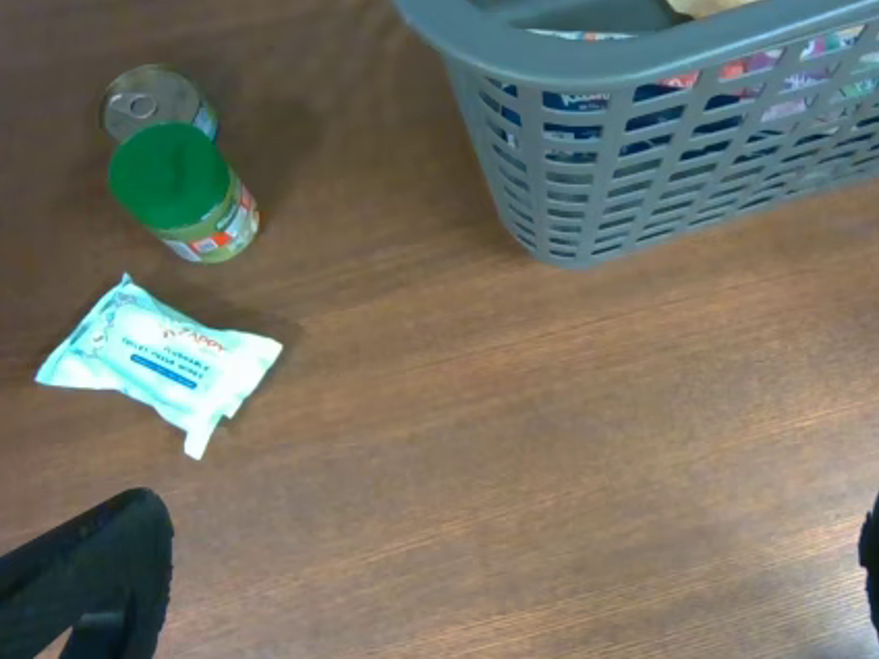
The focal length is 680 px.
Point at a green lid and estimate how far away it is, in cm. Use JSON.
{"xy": [168, 164], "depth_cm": 41.8}
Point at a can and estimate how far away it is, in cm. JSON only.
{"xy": [150, 98], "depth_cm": 49.5}
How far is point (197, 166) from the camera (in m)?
0.419
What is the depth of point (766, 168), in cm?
39.2
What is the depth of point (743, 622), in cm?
40.1
